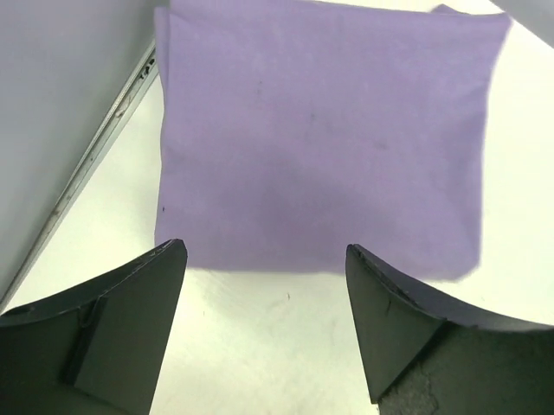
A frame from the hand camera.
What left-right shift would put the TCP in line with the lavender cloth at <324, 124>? 1.8 in to the right.
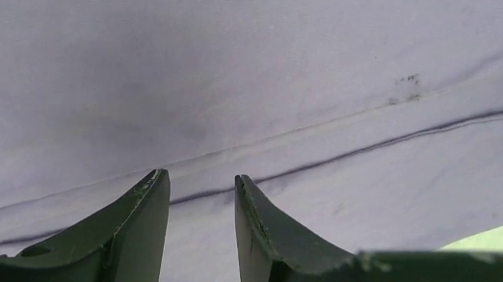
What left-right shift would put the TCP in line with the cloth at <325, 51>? 2.2 in to the right.
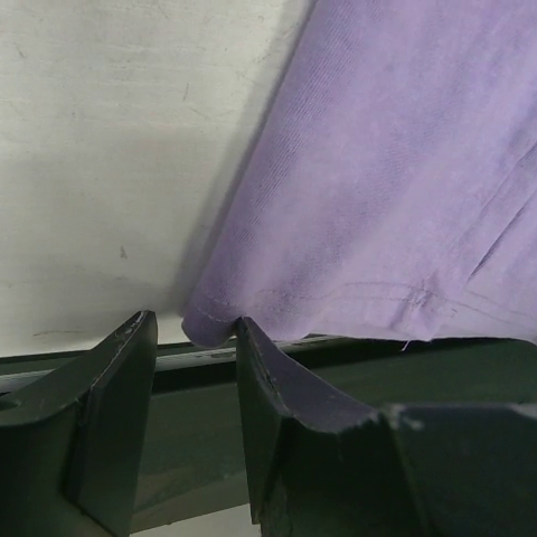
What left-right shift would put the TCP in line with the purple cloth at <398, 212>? 2.7 in to the right.
